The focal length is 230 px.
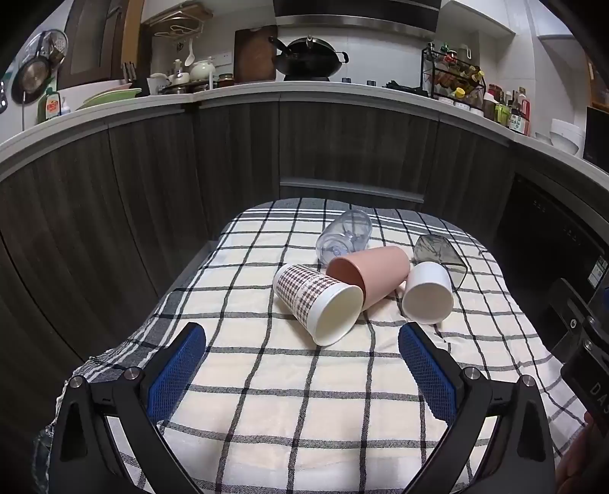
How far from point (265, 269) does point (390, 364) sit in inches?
8.91

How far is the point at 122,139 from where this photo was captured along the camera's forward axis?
0.477 metres

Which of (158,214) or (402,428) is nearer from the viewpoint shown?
(402,428)

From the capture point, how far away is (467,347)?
0.235 metres

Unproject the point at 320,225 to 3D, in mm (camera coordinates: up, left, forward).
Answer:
(69, -39, 484)

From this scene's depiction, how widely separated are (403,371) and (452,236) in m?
0.391

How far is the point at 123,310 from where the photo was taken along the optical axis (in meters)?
0.591

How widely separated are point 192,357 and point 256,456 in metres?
0.142

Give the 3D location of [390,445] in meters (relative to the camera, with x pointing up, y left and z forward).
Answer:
(-0.172, -0.081, 0.151)

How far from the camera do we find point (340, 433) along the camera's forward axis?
0.166 meters

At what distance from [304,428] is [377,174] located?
862 millimetres

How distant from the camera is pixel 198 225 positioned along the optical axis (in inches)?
40.39

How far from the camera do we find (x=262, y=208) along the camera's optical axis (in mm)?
547

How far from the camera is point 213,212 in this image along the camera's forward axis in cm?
104.8

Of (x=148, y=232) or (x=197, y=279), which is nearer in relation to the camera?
(x=197, y=279)

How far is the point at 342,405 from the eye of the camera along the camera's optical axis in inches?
7.50

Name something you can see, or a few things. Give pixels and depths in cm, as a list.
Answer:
- pink cup (371, 276): 25.8 cm

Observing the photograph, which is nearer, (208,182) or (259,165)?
(259,165)
